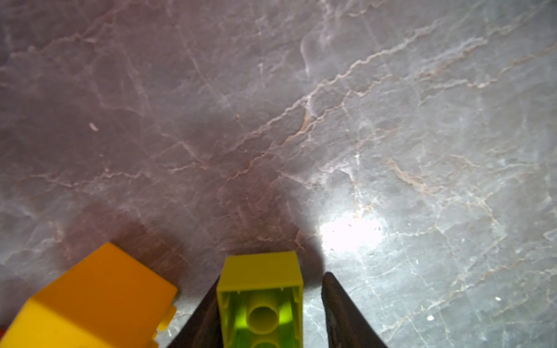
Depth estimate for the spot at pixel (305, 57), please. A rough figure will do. Somewhere near 8 centimeters.
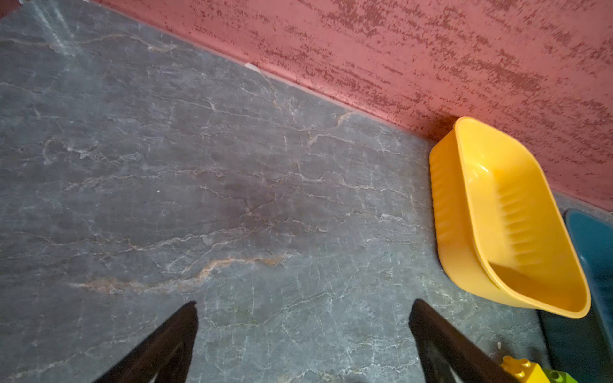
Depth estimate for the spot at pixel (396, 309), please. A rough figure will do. Somewhere near 24 centimeters.
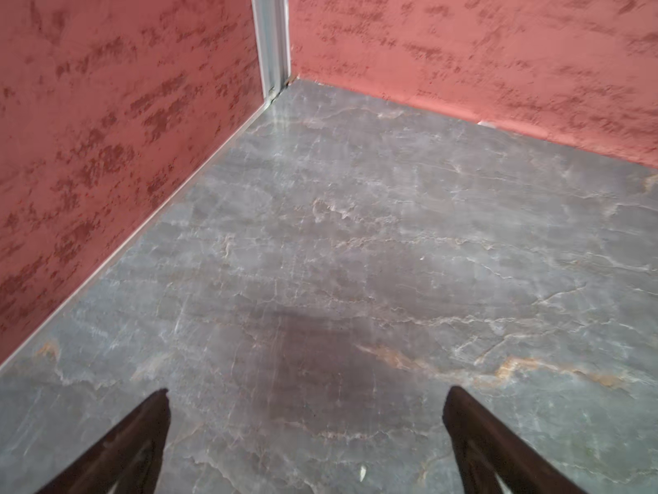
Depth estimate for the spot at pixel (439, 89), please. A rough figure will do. Somewhere near 38 centimeters.
